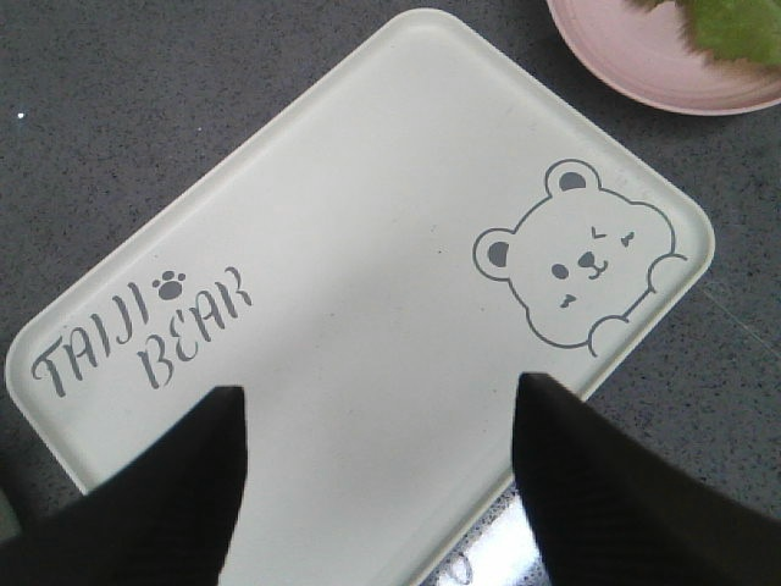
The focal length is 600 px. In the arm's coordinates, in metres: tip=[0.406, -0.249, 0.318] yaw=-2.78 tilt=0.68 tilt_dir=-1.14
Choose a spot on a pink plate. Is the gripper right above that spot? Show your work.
Pink plate: pixel (632, 48)
Spot straight below the gripper: (388, 441)
Offset right in the picture ~ 0.167 m
Offset up in the picture ~ 0.260 m
Picture right, in the arm's axes = (cos(yaw), sin(yaw)) = (cos(-2.78), sin(-2.78)) = (-0.935, -0.354)
Picture up, in the arm's axes = (-sin(yaw), cos(yaw)) = (0.354, -0.935)
Move = offset right * picture right + offset up * picture up = 0.167 * (-0.935, -0.354) + 0.260 * (0.354, -0.935) = (-0.064, -0.302) m
Goal = tip + move = (0.406, -0.249) + (-0.064, -0.302) = (0.342, -0.551) m
Distance to move = sqrt((-0.064)**2 + (-0.302)**2) = 0.309 m
Lined up (within 0.02 m)? 0.309 >= 0.02, so no
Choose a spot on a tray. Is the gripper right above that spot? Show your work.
Tray: pixel (430, 235)
Spot straight below the gripper: (388, 441)
Offset right in the picture ~ 0.027 m
Offset up in the picture ~ 0.128 m
Picture right, in the arm's axes = (cos(yaw), sin(yaw)) = (cos(-2.78), sin(-2.78)) = (-0.935, -0.354)
Picture up, in the arm's axes = (-sin(yaw), cos(yaw)) = (0.354, -0.935)
Move = offset right * picture right + offset up * picture up = 0.027 * (-0.935, -0.354) + 0.128 * (0.354, -0.935) = (0.020, -0.129) m
Goal = tip + move = (0.406, -0.249) + (0.020, -0.129) = (0.426, -0.378) m
Distance to move = sqrt(0.020**2 + (-0.129)**2) = 0.131 m
Lined up (within 0.02 m)? 0.131 >= 0.02, so no
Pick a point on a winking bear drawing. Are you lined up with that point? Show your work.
Winking bear drawing: pixel (579, 261)
Spot straight below the gripper: (388, 441)
Offset right in the picture ~ 0.118 m
Offset up in the picture ~ 0.108 m
Picture right, in the arm's axes = (cos(yaw), sin(yaw)) = (cos(-2.78), sin(-2.78)) = (-0.935, -0.354)
Picture up, in the arm's axes = (-sin(yaw), cos(yaw)) = (0.354, -0.935)
Move = offset right * picture right + offset up * picture up = 0.118 * (-0.935, -0.354) + 0.108 * (0.354, -0.935) = (-0.072, -0.143) m
Goal = tip + move = (0.406, -0.249) + (-0.072, -0.143) = (0.334, -0.392) m
Distance to move = sqrt((-0.072)**2 + (-0.143)**2) = 0.160 m
Lined up (within 0.02 m)? 0.160 >= 0.02, so no
